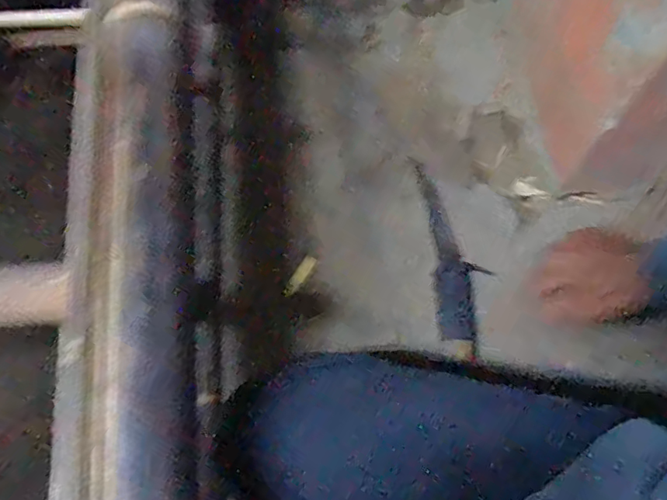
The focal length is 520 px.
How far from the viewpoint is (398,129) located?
0.752 meters

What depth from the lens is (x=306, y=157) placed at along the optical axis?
2.335 ft

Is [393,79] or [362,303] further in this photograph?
[393,79]

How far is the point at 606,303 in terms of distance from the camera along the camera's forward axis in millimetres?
468

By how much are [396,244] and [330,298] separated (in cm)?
12.0

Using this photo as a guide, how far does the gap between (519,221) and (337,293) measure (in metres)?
0.273

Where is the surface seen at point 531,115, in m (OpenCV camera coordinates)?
(0.285, -0.194, 0.748)

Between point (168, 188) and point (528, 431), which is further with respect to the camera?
point (528, 431)

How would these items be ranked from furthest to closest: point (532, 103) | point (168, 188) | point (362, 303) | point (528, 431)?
point (532, 103)
point (362, 303)
point (528, 431)
point (168, 188)

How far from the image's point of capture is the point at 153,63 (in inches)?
15.65

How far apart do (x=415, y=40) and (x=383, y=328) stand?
443mm

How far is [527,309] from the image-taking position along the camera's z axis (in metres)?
0.666

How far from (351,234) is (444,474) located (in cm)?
35.0

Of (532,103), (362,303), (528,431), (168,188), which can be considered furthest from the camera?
(532,103)

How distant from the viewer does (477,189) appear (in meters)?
0.736

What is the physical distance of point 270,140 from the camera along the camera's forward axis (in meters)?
0.698

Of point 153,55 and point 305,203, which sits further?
point 305,203

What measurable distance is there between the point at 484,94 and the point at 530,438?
1.679ft

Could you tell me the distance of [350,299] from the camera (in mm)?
668

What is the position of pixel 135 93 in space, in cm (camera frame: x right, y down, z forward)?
(-14.4, -11.4, 38.6)

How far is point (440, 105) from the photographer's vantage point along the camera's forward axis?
76.8 centimetres

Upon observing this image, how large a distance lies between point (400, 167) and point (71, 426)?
0.541 m

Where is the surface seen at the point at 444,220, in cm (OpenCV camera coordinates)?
(15.3, -4.1, 71.9)
